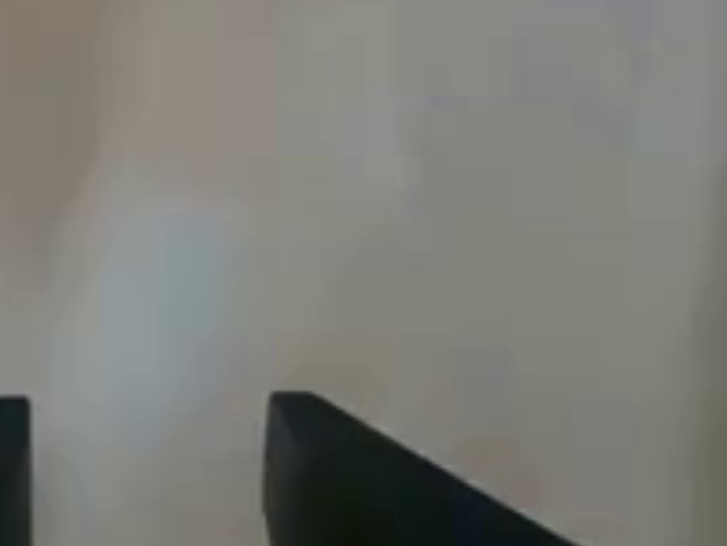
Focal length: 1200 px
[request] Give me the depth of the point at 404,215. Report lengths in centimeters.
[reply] 18.1
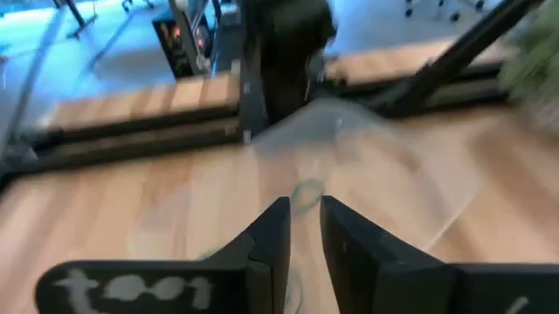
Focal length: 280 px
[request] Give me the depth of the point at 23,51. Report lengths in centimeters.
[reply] 302.0
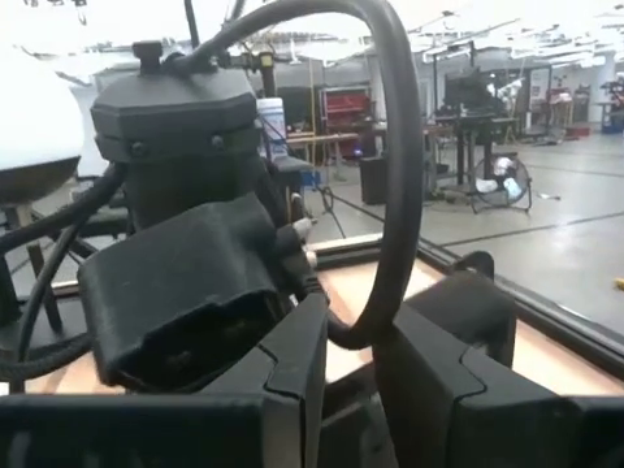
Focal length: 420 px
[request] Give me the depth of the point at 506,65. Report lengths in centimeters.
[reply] 491.8
